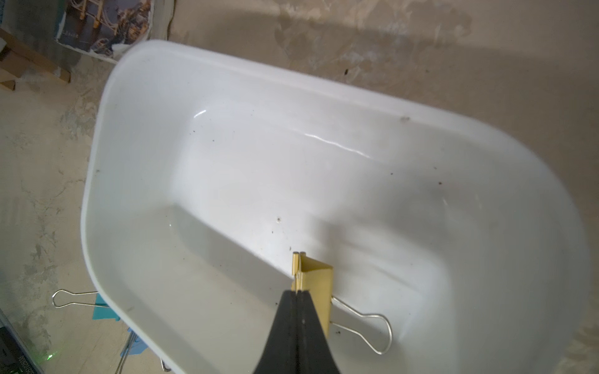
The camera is 153 mm above the tabletop.
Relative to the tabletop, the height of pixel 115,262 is 55 mm.
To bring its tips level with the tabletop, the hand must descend 65 mm.
